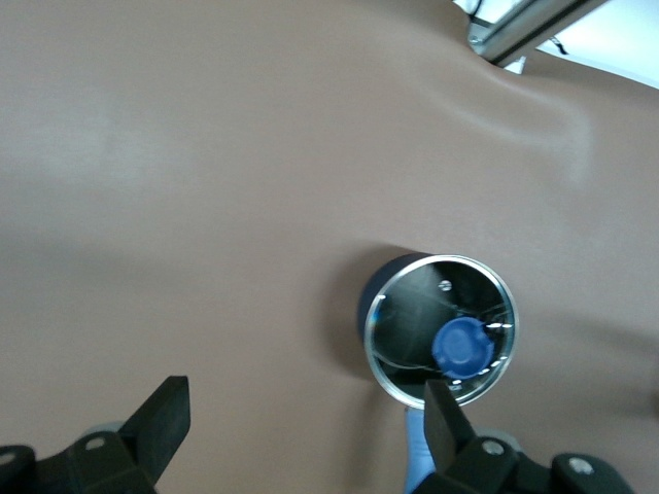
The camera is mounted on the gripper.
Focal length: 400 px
### Which is farther from the spot the photo was taken from, the pot @ [373, 309] or pixel [587, 438]?
Pixel [587, 438]

### Report the depth value at pixel [48, 82].
43.5 centimeters

### Depth to pixel [404, 231], please.
50.4 centimeters

